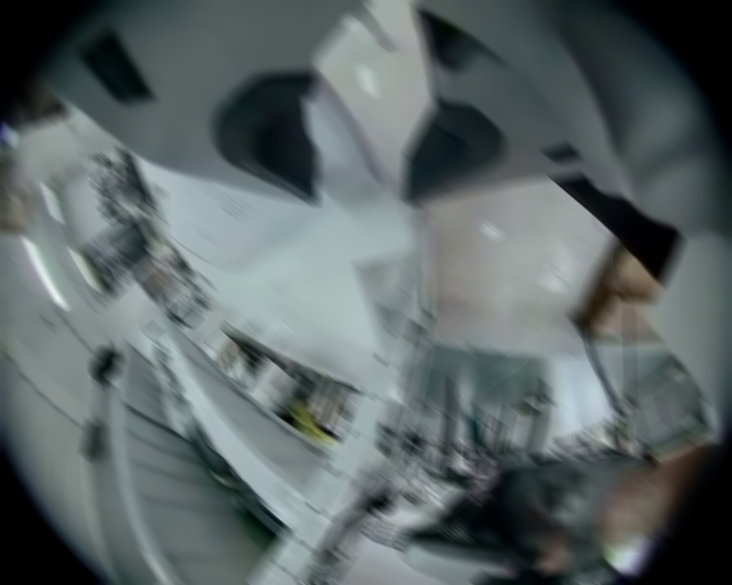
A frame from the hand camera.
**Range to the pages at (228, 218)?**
16.6 cm.

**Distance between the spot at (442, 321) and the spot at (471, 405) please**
111.3 cm.

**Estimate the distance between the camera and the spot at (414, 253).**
48.1 cm.

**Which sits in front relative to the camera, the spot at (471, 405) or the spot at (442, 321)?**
The spot at (442, 321).

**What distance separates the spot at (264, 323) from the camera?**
77.8 cm.

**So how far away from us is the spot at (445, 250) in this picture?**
85.3 cm.

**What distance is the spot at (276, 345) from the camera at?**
100.9 cm.

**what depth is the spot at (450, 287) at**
98.0 cm.

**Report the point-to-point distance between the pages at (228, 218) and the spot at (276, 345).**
103.4 cm.

